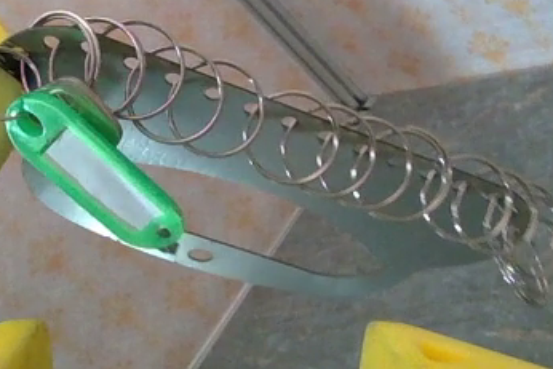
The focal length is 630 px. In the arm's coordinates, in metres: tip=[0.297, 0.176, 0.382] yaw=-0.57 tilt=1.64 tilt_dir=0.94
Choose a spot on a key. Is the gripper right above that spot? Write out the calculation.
Key: at (96, 168)
Where the gripper would land: below the image
Error right in the image: about -0.014 m
Error up in the image: about 0.049 m
Image right, in the arm's axes = (cos(yaw), sin(yaw)) = (cos(-0.57), sin(-0.57)) = (0.842, -0.540)
Image up, in the arm's axes = (-sin(yaw), cos(yaw)) = (0.540, 0.842)
Move = error right * image right + error up * image up = -0.014 * (0.842, -0.540) + 0.049 * (0.540, 0.842) = (0.015, 0.049) m
Target = tip + move = (0.297, 0.176) + (0.015, 0.049) = (0.312, 0.225) m
Distance to move = sqrt(0.015^2 + 0.049^2) = 0.051 m
Lined up (within 0.02 m)? 0.051 >= 0.02, so no
